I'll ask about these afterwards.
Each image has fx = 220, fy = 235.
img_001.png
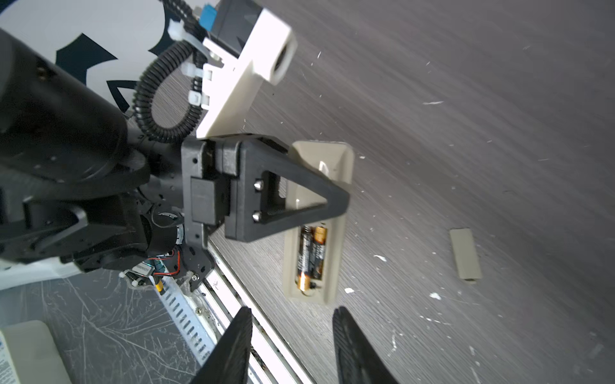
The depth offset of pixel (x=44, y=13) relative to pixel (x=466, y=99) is 0.058 m.
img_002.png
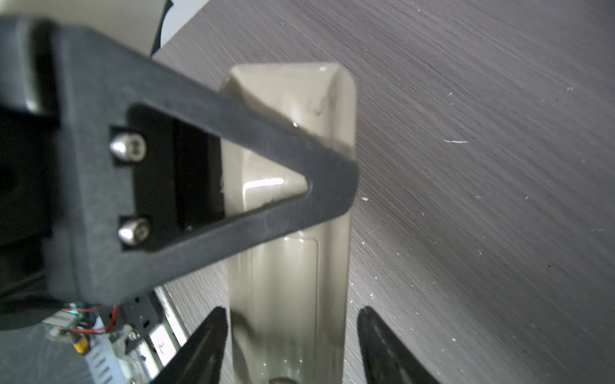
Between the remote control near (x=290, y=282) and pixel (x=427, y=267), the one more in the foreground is the remote control near (x=290, y=282).
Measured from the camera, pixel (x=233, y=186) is 0.077 m away.
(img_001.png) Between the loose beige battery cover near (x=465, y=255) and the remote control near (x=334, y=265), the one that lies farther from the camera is the loose beige battery cover.
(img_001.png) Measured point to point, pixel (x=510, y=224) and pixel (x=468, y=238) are 0.049 m apart.
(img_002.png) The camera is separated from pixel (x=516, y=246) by 0.211 m.
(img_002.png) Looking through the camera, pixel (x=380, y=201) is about 0.246 m away.
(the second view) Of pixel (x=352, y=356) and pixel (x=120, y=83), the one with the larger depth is pixel (x=352, y=356).
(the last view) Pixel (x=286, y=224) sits 0.065 m from the camera.
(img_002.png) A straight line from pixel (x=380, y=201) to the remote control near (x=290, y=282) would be 0.199 m long.
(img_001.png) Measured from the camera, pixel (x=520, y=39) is 0.281 m away.
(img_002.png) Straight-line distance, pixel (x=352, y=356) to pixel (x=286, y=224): 0.224 m.
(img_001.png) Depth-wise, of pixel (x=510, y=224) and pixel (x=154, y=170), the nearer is pixel (x=154, y=170).
